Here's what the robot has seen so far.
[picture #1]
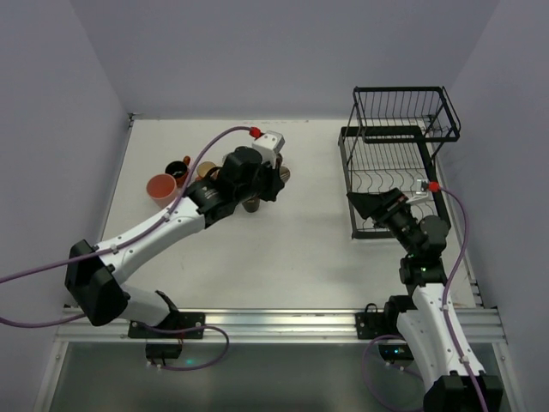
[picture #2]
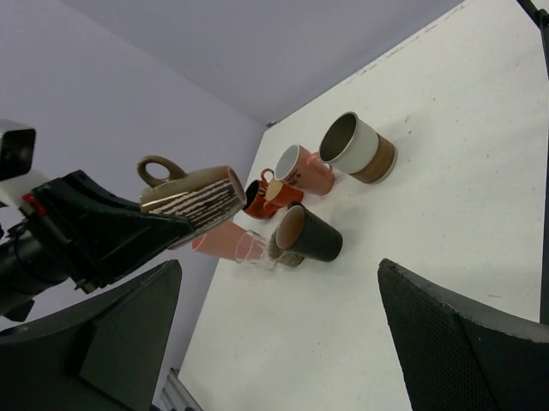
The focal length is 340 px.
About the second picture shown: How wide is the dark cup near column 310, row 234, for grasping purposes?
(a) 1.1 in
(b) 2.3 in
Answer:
b
